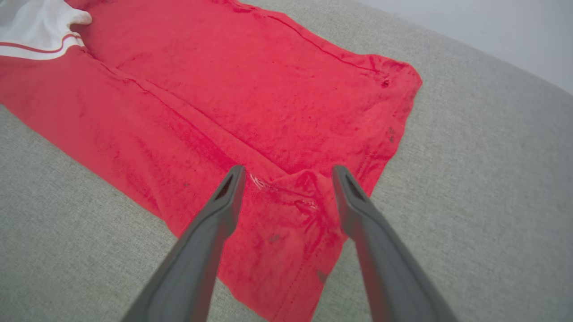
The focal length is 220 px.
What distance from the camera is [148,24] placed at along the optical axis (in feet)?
0.777

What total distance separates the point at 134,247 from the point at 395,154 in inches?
8.58

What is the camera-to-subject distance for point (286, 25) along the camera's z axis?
9.73 inches

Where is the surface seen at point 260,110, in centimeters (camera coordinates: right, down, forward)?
(-2.2, -4.2, 19.5)

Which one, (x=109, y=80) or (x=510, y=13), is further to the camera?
(x=510, y=13)

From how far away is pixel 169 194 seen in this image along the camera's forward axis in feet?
0.531

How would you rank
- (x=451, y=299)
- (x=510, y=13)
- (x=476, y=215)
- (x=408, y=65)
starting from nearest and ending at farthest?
(x=451, y=299) → (x=476, y=215) → (x=408, y=65) → (x=510, y=13)

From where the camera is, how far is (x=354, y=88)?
21.3cm

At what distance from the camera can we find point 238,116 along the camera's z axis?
19.2 centimetres

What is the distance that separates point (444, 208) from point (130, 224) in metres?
0.244

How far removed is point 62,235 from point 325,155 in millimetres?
212

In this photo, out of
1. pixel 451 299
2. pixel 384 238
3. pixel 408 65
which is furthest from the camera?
pixel 408 65

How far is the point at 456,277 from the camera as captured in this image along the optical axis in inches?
6.17

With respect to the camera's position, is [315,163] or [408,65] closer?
[315,163]

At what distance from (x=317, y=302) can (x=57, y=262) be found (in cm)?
19.1

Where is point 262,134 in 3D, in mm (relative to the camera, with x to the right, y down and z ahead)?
(-19, -19, 186)

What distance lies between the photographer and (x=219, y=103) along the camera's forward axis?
0.643 feet

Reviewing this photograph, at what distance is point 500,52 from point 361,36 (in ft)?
1.152

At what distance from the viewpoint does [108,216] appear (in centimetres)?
16.2

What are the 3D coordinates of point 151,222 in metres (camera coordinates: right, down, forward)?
(-0.098, 0.048, 0.161)

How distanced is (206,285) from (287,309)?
3.85 inches

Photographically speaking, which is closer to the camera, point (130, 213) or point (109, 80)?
point (130, 213)

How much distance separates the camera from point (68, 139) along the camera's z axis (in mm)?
180
